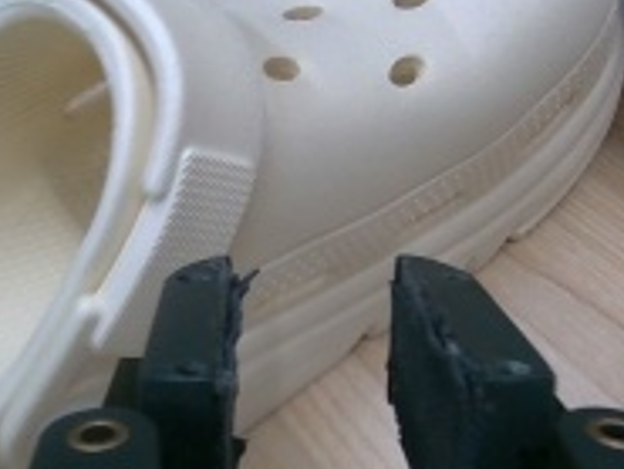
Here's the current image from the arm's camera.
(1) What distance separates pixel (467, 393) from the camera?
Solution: Around 7.5 cm
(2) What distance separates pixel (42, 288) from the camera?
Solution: Around 17.2 cm
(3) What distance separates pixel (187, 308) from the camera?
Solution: Around 8.7 cm
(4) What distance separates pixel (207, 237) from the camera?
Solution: Around 12.2 cm
